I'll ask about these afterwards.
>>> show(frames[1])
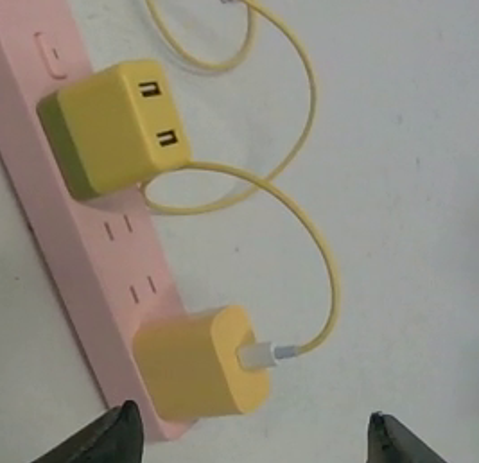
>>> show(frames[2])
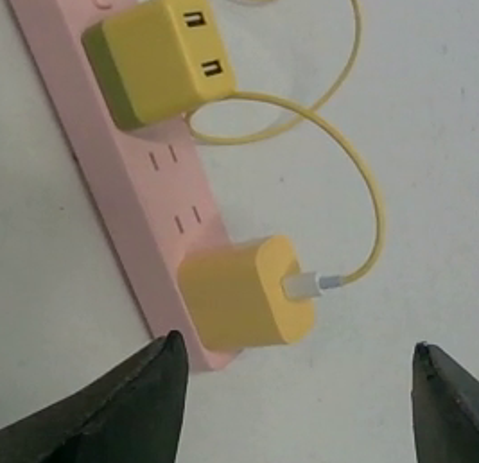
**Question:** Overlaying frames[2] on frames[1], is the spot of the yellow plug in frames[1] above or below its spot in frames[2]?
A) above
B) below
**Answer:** B)

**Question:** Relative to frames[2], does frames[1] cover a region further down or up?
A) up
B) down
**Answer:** A)

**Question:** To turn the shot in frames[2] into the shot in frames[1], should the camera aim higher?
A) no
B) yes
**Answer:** B)

